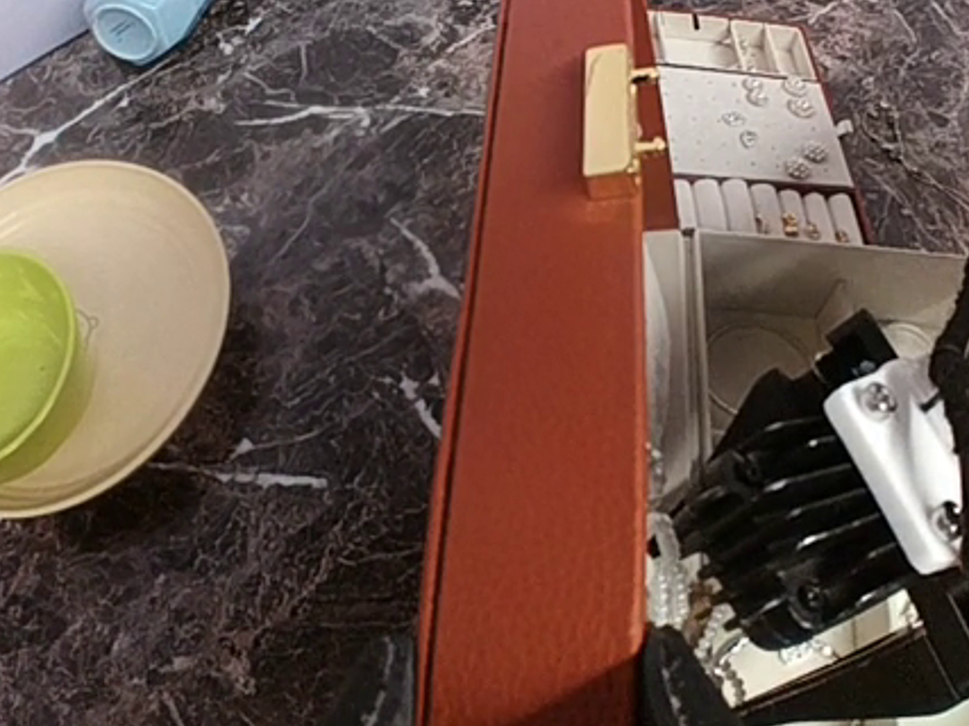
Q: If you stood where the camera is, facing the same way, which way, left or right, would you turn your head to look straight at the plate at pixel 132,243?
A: Left
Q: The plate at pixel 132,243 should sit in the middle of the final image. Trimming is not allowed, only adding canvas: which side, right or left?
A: Left
